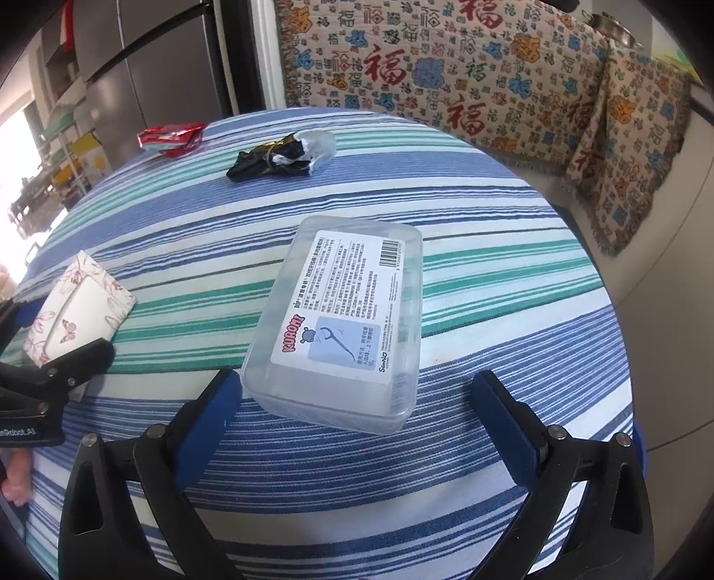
From this vantage point, how far off is point (510, 129)? [centimeters]
About 61.1 centimeters
How far from the camera would you say point (139, 258) is? [centimeters]
About 16.5 centimeters
Measure the straight-line distance from point (547, 167) to point (510, 129). [centimeters]
About 19.3 centimeters
what depth is point (329, 123) at
[centimeters]
About 29.6 centimeters
is point (213, 481) behind point (380, 209) depth-wise
No
How far is point (547, 167) from where the picture was taken? [centimeters]
About 66.6 centimeters
Is point (572, 285) nearer than 8 centimeters to the camera or not?
No
Roughly how far is point (572, 285) from point (139, 258) in the actual scene? [centimeters]
About 31.7 centimeters
